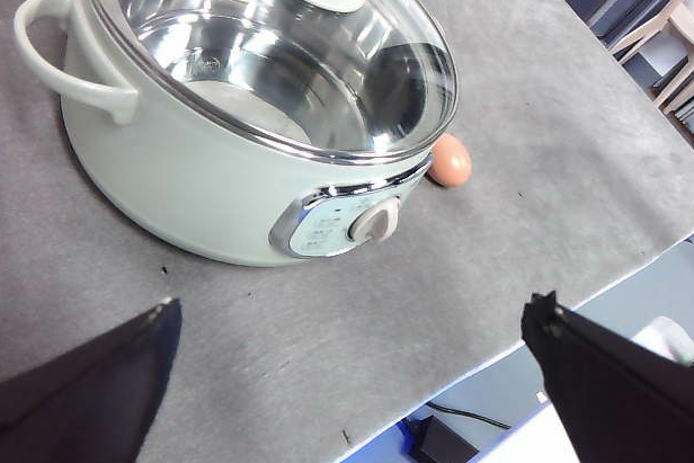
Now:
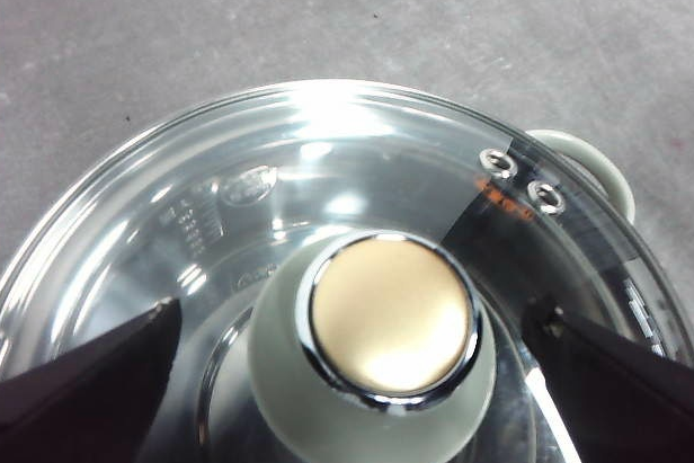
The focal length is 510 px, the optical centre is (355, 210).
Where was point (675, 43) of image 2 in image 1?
[501, 60]
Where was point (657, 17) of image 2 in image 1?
[494, 44]
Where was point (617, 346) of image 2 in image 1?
on the gripper
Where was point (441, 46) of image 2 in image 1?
out of view
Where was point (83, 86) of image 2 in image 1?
out of view
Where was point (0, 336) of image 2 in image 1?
out of view
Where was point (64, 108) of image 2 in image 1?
out of view
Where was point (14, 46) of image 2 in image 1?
out of view
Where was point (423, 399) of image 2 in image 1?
out of view
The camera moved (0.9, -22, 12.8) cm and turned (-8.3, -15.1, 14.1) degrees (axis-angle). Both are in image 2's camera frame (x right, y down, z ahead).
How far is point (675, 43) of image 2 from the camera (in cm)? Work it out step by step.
Match in image 1: (501, 60)
Lens distortion: small
Without the rotation = (501, 60) rotated by (8.3, 15.1, -14.1) degrees = (615, -103)
Disparity in y = -103 - 43 = -146 px
Pixels from centre = -103 - 210 = -313 px
Depth = (focal length * move down - pixels from centre * move ahead) / disparity = (510 * (-22) - (-313) * 12.8) / (-146) = (-11220 - (-4006.4)) / (-146) = -7213.6 / (-146) = 49.4 cm
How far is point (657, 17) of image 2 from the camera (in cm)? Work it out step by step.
Match in image 1: (494, 44)
Lens distortion: small
Without the rotation = (494, 44) rotated by (8.3, 15.1, -14.1) degrees = (603, -119)
Disparity in y = -119 - 17 = -136 px
Pixels from centre = -119 - 210 = -329 px
Depth = (focal length * move down - pixels from centre * move ahead) / disparity = (510 * (-22) - (-329) * 12.8) / (-136) = (-11220 - (-4211.2)) / (-136) = -7008.8 / (-136) = 51.5 cm
